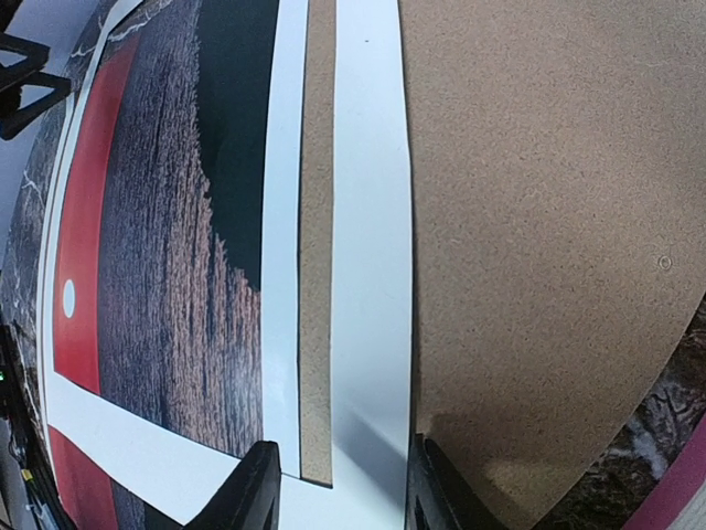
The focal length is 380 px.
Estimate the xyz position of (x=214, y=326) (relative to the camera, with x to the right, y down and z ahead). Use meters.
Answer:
(-0.049, 0.023, 0.138)

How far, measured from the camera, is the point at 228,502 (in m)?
0.062

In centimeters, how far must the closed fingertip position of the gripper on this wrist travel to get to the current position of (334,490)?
2.5

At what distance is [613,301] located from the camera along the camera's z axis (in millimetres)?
76

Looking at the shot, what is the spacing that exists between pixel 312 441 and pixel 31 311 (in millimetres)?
341

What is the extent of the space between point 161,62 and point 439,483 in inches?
9.51

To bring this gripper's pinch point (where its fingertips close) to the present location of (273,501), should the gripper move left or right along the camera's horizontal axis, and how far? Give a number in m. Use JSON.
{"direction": "left", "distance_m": 0.019}

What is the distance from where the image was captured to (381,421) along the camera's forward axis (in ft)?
0.339

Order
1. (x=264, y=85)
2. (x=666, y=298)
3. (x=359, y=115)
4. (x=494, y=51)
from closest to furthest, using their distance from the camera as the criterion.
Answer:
(x=666, y=298), (x=494, y=51), (x=359, y=115), (x=264, y=85)

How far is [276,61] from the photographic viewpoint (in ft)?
0.449

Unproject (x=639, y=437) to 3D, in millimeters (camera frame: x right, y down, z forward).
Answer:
(75, 44, 69)

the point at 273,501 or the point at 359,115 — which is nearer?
the point at 273,501

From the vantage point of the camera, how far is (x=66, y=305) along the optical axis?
222 mm

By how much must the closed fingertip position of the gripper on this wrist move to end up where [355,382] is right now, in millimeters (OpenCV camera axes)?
(3, -18, 15)

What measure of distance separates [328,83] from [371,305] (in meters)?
0.078

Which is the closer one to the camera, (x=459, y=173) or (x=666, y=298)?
(x=666, y=298)

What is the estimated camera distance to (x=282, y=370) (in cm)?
12.1

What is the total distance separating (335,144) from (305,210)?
0.024 metres

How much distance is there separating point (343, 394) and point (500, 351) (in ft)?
0.157

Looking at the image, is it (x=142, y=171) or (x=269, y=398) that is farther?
(x=142, y=171)

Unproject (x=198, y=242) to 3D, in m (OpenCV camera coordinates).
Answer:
(-0.059, -0.010, 0.147)

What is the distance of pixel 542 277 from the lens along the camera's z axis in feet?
0.282

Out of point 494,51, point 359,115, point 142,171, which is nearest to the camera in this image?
point 494,51

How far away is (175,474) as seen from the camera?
146 millimetres

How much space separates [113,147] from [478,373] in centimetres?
23.6

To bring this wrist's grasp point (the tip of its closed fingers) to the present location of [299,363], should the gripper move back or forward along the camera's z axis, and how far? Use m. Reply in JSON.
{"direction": "forward", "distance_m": 0.025}

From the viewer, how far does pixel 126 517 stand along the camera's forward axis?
0.564 feet
